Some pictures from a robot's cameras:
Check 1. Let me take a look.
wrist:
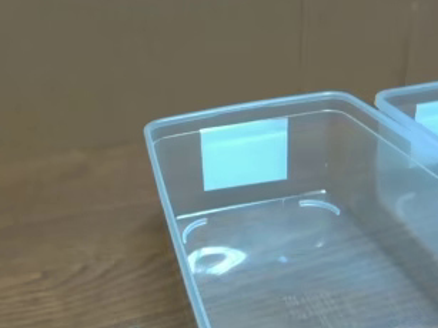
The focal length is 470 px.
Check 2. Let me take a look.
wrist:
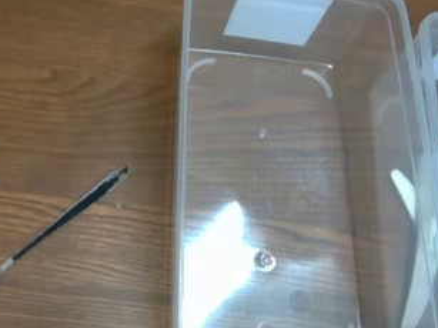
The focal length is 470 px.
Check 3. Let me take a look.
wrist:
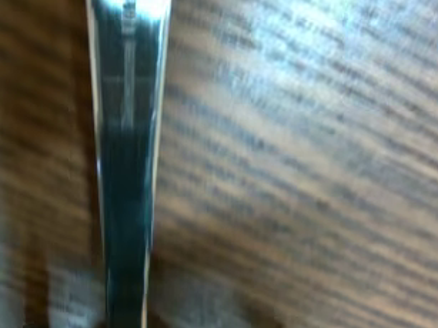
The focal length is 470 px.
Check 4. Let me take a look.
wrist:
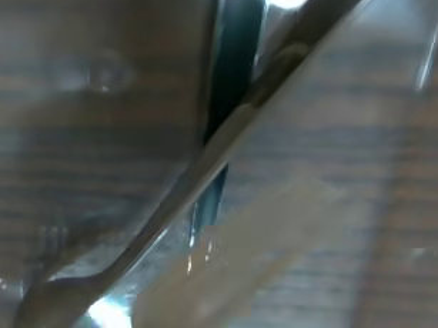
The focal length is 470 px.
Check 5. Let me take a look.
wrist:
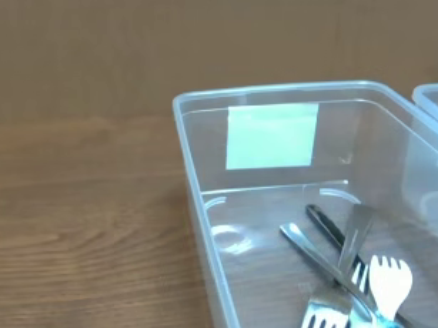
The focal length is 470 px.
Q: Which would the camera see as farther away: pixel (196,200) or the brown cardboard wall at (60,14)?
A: the brown cardboard wall at (60,14)
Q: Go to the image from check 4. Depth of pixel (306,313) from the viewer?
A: 5.7 in
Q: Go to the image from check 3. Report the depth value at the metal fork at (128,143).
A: 3.1 in
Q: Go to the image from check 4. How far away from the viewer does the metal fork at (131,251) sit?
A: 5.2 in
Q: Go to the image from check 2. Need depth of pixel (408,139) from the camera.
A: 14.9 in
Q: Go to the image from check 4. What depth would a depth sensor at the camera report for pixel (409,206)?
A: 5.4 in
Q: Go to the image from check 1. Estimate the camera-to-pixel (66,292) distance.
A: 14.0 in
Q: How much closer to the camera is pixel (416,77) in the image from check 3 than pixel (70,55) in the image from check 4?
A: 1.3 in
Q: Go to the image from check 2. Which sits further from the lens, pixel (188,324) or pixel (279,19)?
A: pixel (279,19)
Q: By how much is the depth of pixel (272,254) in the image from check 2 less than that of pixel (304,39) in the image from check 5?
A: 7.6 in
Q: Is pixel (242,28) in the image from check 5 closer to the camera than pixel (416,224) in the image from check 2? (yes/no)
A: no
